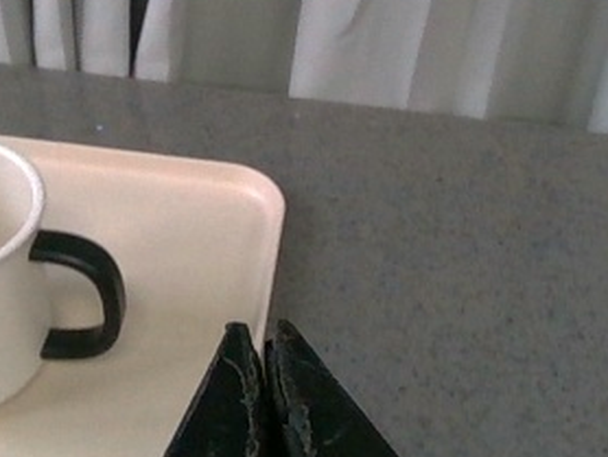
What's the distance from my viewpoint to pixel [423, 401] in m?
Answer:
Close to 0.393 meters.
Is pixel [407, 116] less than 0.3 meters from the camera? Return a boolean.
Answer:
False
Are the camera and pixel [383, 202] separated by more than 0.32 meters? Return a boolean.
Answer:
True
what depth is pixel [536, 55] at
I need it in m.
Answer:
It's about 0.558 meters away.
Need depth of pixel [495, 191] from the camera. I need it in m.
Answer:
It's 0.520 meters away.
